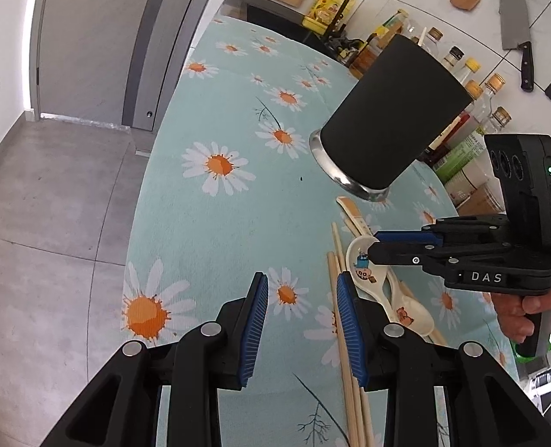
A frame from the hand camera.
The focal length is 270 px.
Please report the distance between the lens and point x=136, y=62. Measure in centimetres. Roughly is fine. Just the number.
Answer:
97
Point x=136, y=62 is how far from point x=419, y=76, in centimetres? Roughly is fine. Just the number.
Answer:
129
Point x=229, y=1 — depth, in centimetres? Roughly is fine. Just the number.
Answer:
69
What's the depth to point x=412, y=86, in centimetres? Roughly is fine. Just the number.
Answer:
19
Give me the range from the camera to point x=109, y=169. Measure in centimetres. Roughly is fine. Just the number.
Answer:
113
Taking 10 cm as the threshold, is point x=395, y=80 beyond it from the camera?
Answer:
yes
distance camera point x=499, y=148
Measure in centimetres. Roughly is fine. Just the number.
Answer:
14
